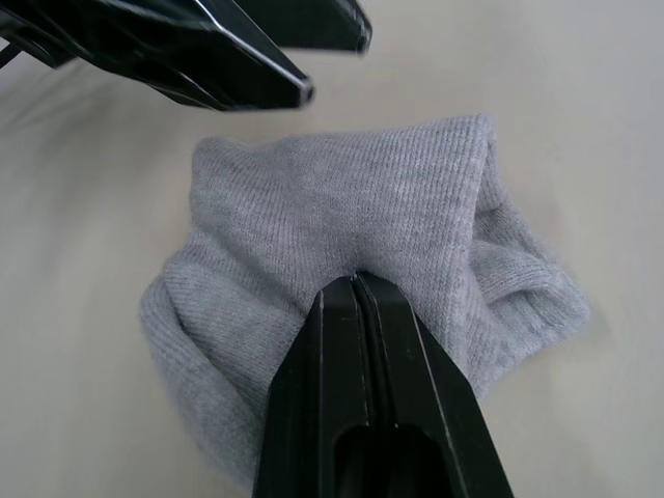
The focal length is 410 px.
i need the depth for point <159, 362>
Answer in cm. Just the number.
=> 9.0
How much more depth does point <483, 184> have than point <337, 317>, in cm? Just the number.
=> 2.7
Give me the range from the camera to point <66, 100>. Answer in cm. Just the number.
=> 21.1
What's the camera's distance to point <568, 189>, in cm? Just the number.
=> 10.7
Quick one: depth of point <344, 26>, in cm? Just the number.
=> 9.6
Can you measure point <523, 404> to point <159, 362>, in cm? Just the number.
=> 8.0
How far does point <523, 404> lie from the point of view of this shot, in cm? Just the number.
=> 8.7
